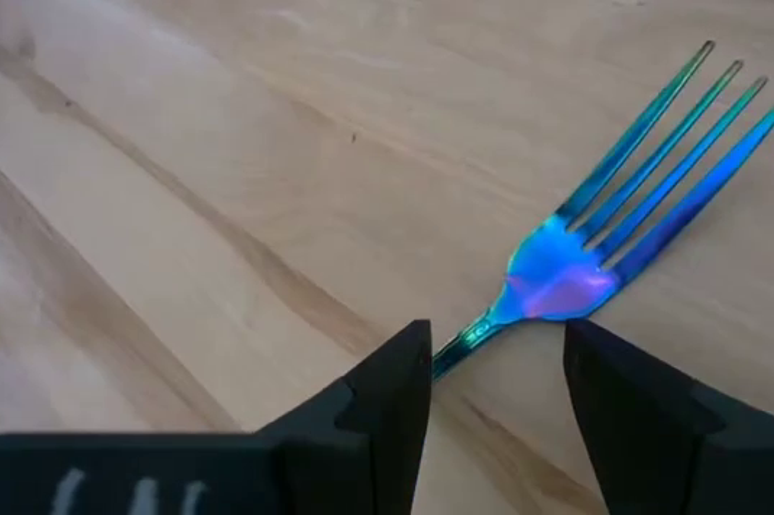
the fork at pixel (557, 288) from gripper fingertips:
1.8 cm
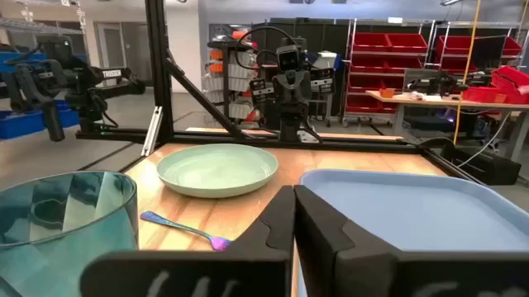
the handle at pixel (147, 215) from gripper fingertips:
37.4 cm
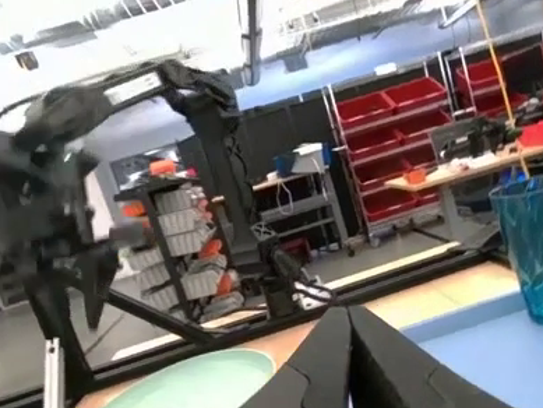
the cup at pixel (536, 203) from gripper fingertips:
44.1 cm
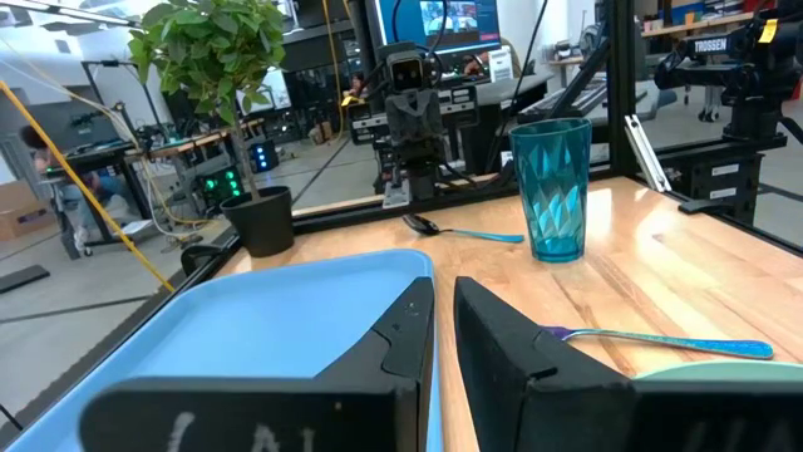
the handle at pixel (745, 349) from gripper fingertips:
32.0 cm
